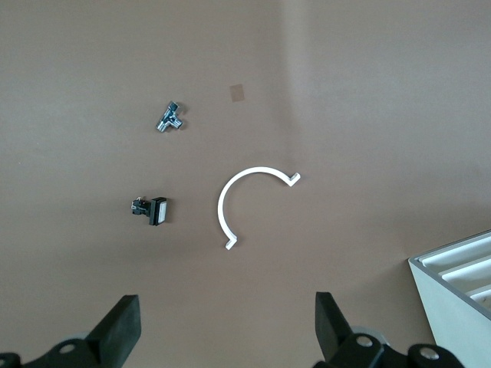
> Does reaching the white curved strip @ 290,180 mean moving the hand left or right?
right
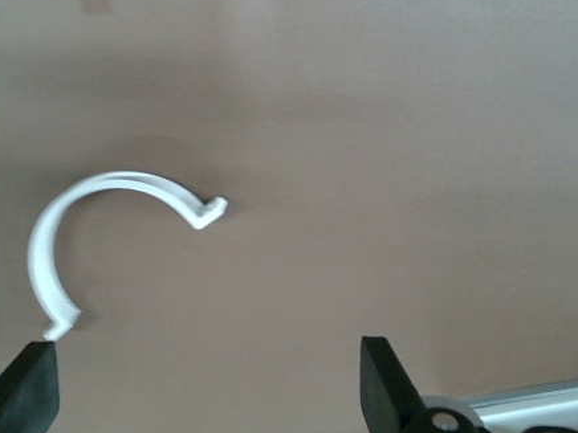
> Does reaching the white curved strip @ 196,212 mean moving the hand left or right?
left
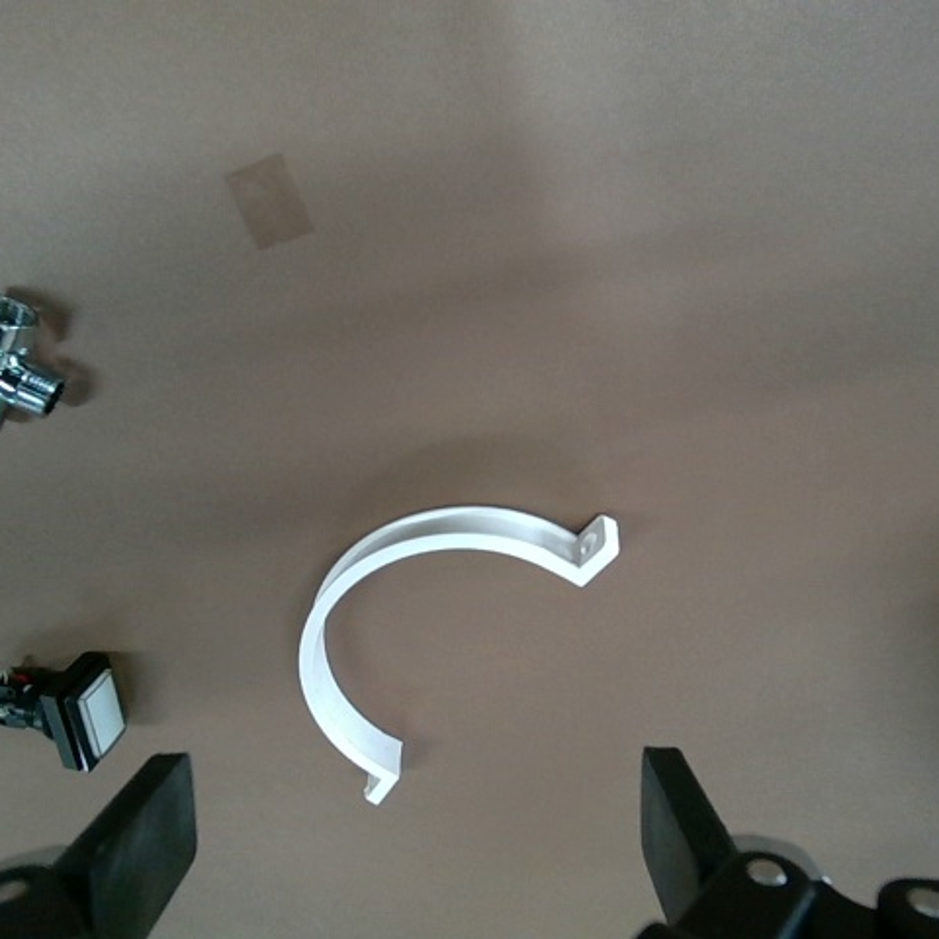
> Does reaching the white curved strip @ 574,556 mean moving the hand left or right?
right
